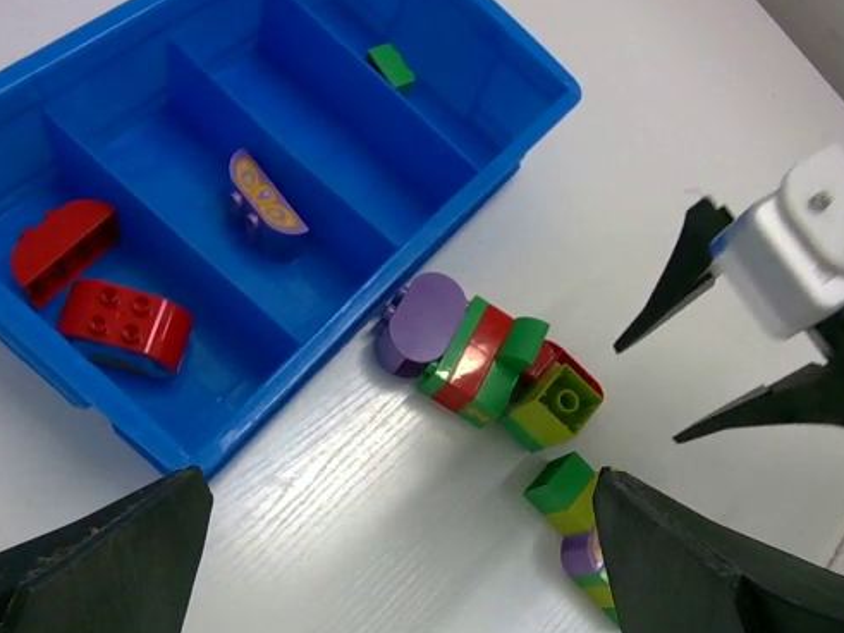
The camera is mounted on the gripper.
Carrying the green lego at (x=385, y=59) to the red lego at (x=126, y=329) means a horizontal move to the left in the frame.
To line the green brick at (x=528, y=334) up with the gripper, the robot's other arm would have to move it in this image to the left.
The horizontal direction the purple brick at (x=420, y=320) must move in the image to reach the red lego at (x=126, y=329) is left.
